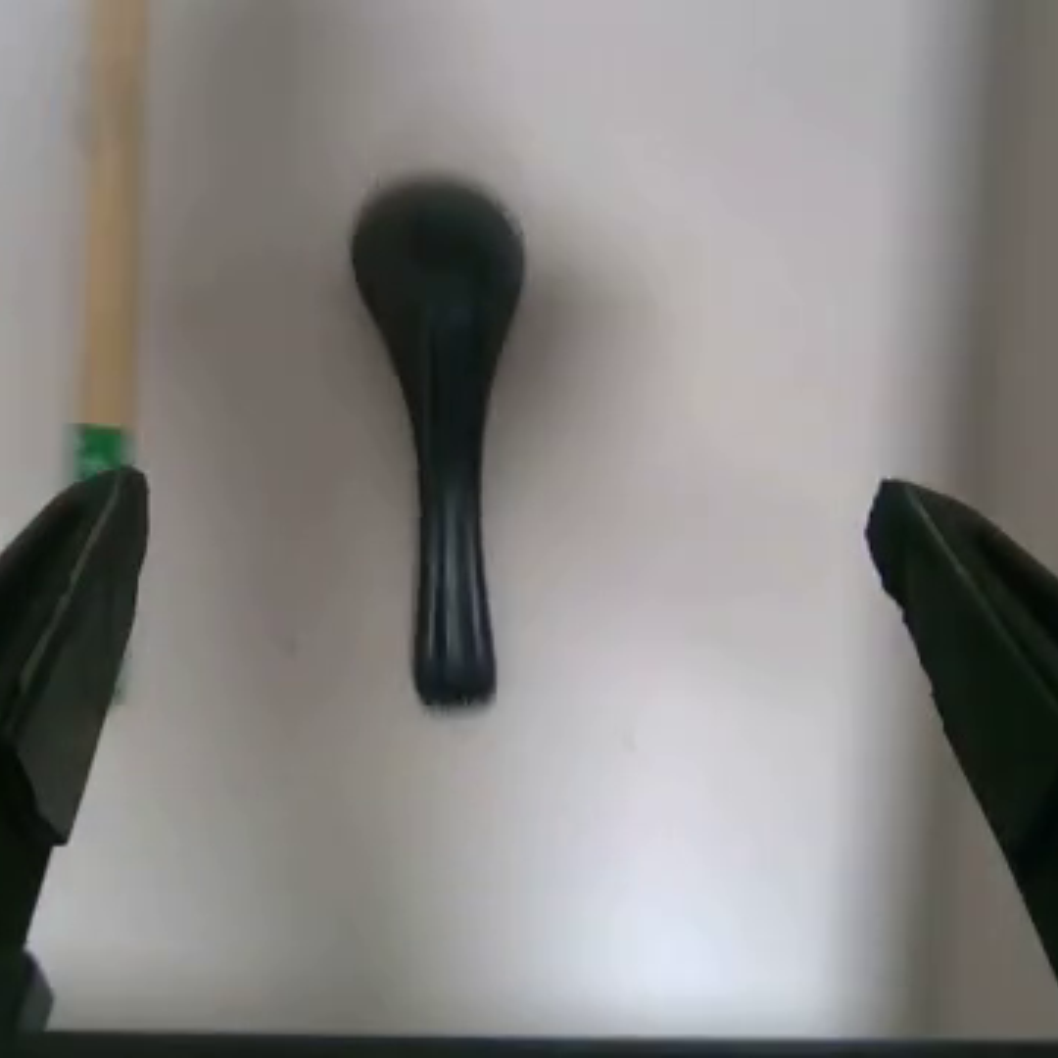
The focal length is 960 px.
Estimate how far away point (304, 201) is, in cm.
26.5
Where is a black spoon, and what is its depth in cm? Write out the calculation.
Location: (433, 239)
Edges: (437, 180), (437, 703)
Size in the image = 703 - 180 = 523 px
True size: about 14.0 cm
Distance = focal length * true size / size in the image = 960 * 14.0 / 523 = 25.7 cm
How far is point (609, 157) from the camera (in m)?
0.263
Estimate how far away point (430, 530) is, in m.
0.256
